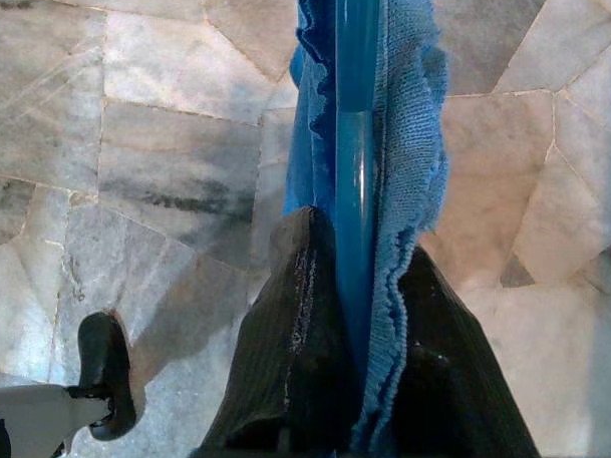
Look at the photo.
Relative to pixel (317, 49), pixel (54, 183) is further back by 22.5 in.
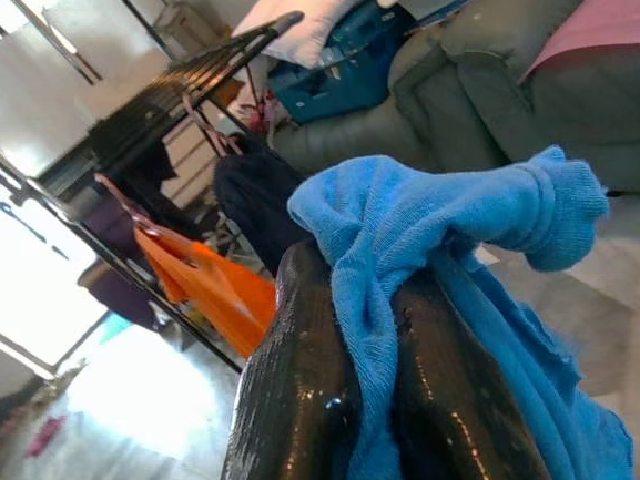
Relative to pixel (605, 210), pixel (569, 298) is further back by 35.5 in.
